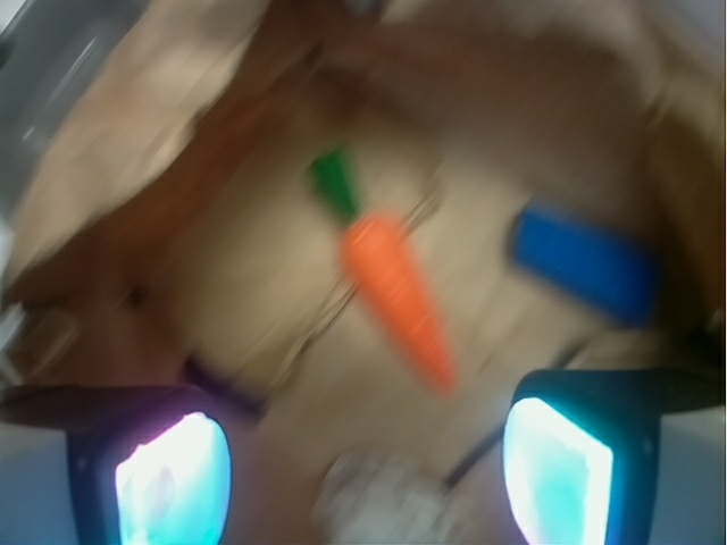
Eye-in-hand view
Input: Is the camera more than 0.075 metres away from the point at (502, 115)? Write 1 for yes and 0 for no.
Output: 1
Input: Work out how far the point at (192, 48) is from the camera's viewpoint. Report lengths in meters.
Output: 0.092
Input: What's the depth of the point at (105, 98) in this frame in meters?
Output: 0.098
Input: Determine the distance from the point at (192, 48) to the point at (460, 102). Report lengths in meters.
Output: 0.118
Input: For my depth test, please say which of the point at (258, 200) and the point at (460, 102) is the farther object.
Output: point at (258, 200)
